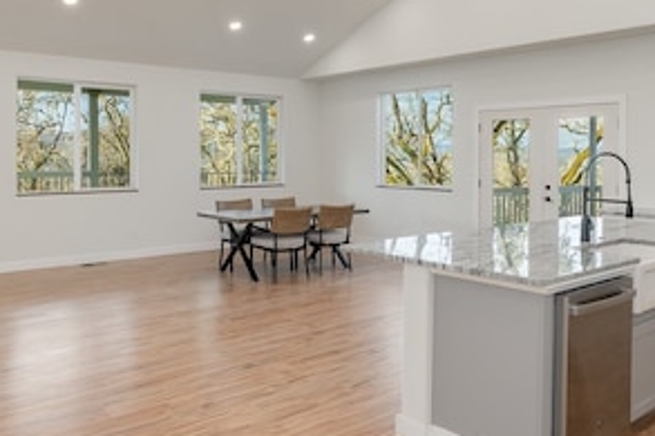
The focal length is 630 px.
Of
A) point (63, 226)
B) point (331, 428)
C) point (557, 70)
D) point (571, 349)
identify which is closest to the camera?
point (571, 349)

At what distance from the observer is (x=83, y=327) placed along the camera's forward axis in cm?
535

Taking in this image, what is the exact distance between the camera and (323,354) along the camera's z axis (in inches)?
181

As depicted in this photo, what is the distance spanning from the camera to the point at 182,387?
13.1 feet

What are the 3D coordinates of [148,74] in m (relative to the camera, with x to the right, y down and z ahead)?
(-2.45, -2.00, 8.66)

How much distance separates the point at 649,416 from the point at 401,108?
6.34 meters

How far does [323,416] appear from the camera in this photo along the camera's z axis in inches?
140

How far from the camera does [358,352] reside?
4636mm

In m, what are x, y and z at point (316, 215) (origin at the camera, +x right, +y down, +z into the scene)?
(-0.12, -0.06, 7.76)

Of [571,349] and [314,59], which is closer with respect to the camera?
[571,349]

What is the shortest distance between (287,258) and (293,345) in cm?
385

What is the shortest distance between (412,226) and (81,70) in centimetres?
492

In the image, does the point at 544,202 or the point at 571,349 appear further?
the point at 544,202

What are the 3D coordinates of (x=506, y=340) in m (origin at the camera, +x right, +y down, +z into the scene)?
(0.77, 0.51, 2.75)

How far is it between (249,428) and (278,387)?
557 millimetres

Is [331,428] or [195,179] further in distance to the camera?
[195,179]

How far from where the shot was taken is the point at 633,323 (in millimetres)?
3077

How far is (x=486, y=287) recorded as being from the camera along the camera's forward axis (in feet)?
9.23

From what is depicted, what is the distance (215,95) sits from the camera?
9.42 meters

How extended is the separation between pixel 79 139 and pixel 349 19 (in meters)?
3.91

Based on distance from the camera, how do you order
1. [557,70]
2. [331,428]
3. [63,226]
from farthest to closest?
1. [63,226]
2. [557,70]
3. [331,428]

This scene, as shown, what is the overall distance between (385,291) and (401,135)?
10.9ft

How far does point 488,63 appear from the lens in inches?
302
